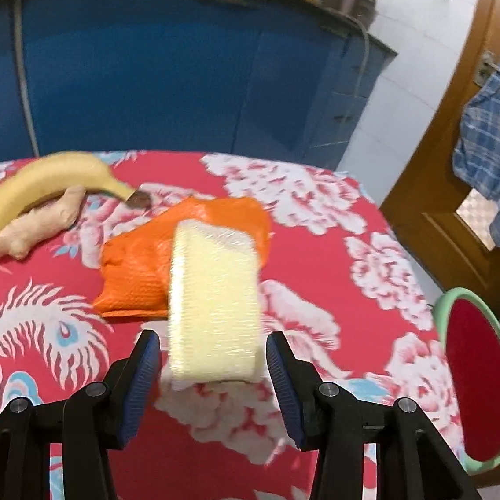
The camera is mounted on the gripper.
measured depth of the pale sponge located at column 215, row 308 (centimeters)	13
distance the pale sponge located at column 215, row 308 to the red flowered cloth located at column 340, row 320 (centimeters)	11
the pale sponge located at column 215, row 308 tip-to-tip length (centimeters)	8
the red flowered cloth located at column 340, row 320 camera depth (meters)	0.18
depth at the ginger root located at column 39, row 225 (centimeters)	17
